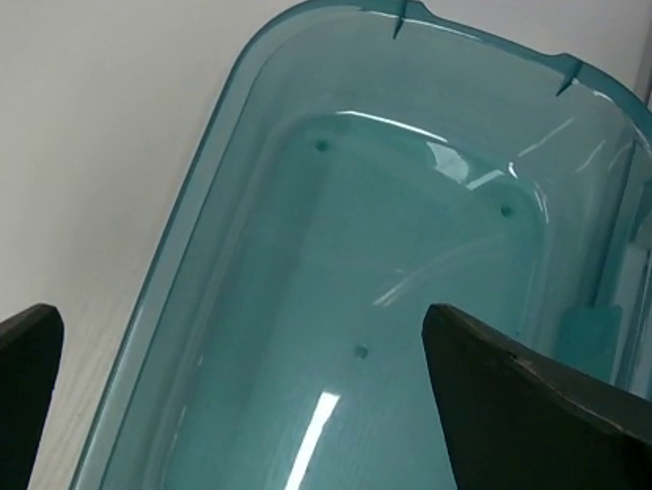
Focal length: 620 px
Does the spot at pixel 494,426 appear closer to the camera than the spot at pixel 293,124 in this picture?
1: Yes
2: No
1
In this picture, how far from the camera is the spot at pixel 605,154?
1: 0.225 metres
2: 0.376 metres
2
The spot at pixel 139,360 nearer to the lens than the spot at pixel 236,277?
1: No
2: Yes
2
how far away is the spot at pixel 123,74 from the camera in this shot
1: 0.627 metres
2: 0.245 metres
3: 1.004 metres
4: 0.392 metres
4
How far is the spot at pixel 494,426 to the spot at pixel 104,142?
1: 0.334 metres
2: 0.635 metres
1
